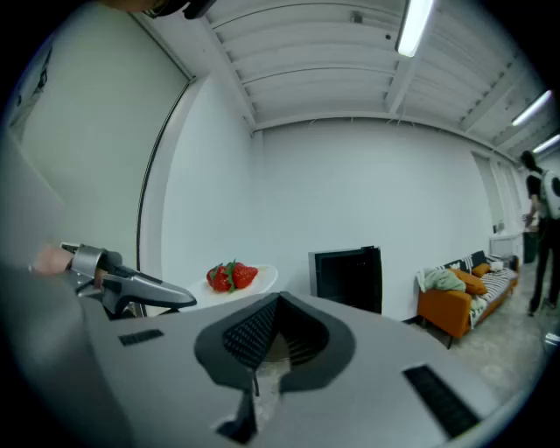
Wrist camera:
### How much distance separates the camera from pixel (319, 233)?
135 cm.

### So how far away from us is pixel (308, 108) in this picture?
141 cm.

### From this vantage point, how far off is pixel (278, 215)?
145 cm.

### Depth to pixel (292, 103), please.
139 cm.

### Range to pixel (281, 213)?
144 cm.

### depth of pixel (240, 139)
128 cm.

